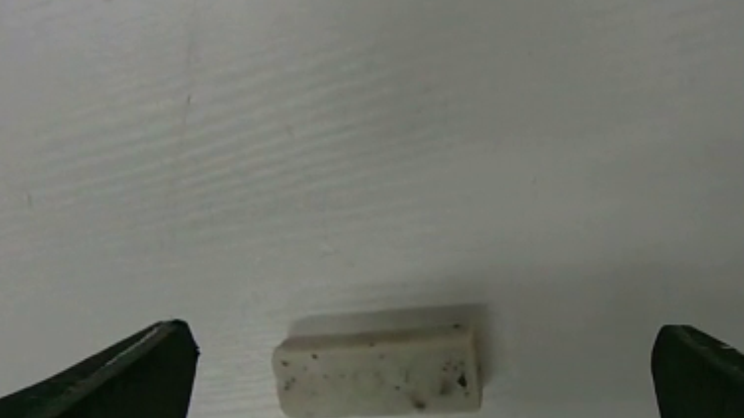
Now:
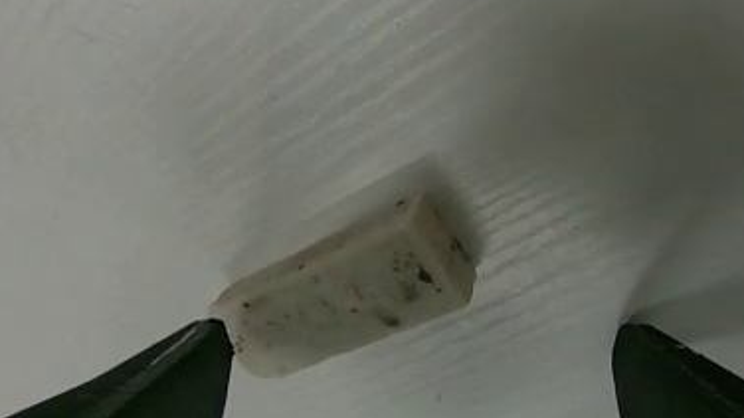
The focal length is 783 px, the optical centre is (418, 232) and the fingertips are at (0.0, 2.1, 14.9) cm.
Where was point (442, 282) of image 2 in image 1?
[471, 388]
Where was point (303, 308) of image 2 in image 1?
[359, 373]
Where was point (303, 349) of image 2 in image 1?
[339, 404]
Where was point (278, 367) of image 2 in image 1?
[307, 412]
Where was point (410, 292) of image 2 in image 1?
[445, 388]
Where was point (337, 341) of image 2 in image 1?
[368, 406]
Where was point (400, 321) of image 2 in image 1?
[426, 407]
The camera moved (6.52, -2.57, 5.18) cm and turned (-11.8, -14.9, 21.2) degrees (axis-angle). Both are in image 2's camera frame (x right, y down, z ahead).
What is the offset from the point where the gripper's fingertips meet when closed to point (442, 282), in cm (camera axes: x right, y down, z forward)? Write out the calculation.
In image 1: (471, 388)
Lens distortion: small
Corrected for the turn = (471, 388) rotated by (11.8, 14.9, -21.2) degrees = (704, 162)
Parallax in x = 704 − 442 = 262 px
Pixels from centre = 704 − 418 = 286 px
Depth = (focal length × move right − pixels from centre × move ahead) / parallax = (783 × 6.52 − 286 × 5.18) / 262 = (5105.16 − 1481.48) / 262 = 3623.68 / 262 = 13.8 cm
Right of the camera = (x − centre x) × depth / focal length = (442 − 418) × 13.8 / 783 = 0.4 cm
Down from the camera = (y − centre y) × depth / focal length = (282 − 232) × 13.8 / 783 = 0.9 cm
From the fingertips = (right, down, depth) − fingertips = (0.4, 0.9, 13.8) − (0.0, 2.1, 14.9) = (0.4, -1.2, -1.1) cm
Is that point where the fingertips would close? maybe
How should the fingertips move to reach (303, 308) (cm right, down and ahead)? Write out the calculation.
In image 1: (359, 373)
Lens distortion: small
Corrected for the turn = (359, 373) rotated by (11.8, 14.9, -21.2) degrees = (586, 188)
Parallax in x = 586 − 303 = 283 px
Pixels from centre = 586 − 418 = 168 px
Depth = (focal length × move right − pixels from centre × move ahead) / parallax = (783 × 6.52 − 168 × 5.18) / 283 = (5105.16 − 870.24) / 283 = 4234.92 / 283 = 15.0 cm
Right of the camera = (x − centre x) × depth / focal length = (303 − 418) × 15.0 / 783 = -2.2 cm
Down from the camera = (y − centre y) × depth / focal length = (308 − 232) × 15.0 / 783 = 1.5 cm
From the fingertips = (right, down, depth) − fingertips = (-2.2, 1.5, 15.0) − (0.0, 2.1, 14.9) = (-2.2, -0.6, 0.1) cm
Is that point where the fingertips would close? maybe
